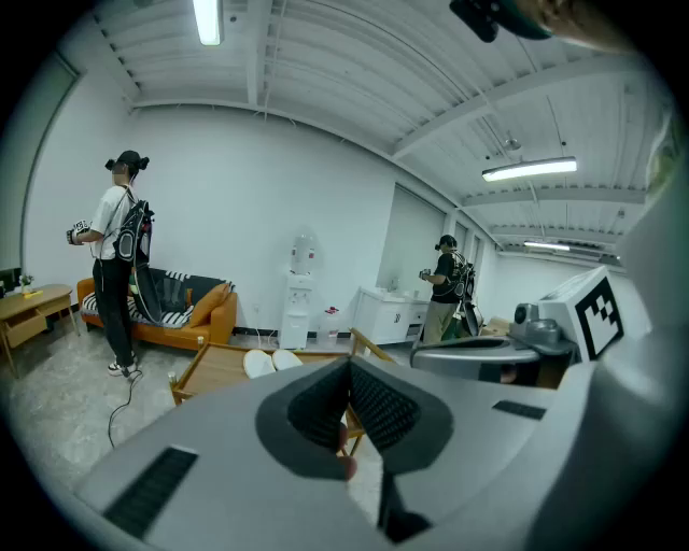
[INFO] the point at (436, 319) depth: 179.1 centimetres
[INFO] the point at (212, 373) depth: 39.0 centimetres
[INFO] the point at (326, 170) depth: 184.6 centimetres
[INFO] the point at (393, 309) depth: 193.0 centimetres
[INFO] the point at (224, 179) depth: 141.4 centimetres
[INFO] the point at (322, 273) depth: 201.6 centimetres
